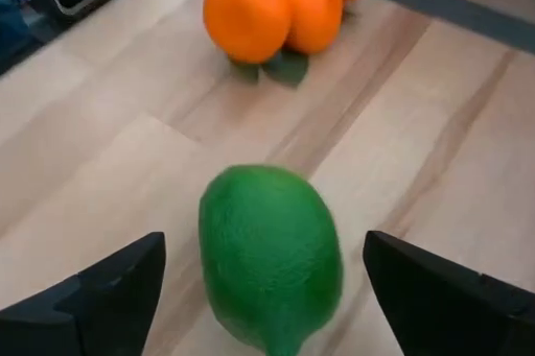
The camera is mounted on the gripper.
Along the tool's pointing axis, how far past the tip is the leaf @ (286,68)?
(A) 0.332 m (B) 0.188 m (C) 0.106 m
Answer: C
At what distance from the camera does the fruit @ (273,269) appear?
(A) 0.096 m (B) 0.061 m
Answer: A
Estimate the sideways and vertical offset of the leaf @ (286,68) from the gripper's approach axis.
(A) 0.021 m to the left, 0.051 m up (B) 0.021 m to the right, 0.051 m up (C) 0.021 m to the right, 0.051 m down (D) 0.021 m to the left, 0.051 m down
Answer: B
